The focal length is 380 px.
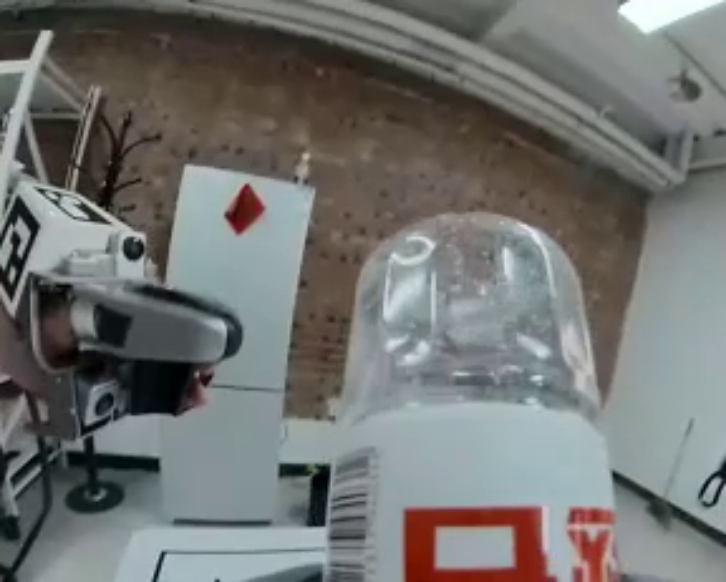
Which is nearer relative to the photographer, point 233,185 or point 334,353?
point 233,185

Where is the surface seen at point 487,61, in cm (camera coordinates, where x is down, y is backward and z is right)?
(-134.5, -203.6, 62.6)

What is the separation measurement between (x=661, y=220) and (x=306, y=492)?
348.1 centimetres

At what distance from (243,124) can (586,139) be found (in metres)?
2.24

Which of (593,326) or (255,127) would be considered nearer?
(255,127)

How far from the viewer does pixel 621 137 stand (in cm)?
218.9

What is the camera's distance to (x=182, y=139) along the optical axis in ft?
7.14

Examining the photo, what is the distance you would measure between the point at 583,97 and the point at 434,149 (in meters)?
1.31

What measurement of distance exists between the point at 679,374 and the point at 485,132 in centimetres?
232.9

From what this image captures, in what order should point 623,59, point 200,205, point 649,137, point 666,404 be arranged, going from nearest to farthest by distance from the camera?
point 200,205 → point 623,59 → point 666,404 → point 649,137

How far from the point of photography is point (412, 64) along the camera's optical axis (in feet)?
7.29

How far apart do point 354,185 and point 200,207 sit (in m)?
1.01

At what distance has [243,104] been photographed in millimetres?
2226

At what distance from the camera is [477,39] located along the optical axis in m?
2.16

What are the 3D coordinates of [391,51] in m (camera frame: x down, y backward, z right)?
(-1.388, -2.150, 0.099)

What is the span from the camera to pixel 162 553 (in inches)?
16.33

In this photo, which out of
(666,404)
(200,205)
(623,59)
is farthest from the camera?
(666,404)

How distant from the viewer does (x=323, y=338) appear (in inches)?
93.15

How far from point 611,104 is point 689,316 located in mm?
1767

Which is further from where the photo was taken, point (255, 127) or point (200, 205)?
point (255, 127)

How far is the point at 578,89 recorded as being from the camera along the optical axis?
245.5 cm

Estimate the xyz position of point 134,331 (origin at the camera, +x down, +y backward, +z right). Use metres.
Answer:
(0.018, -0.217, -0.132)

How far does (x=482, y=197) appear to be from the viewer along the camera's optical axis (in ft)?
8.26
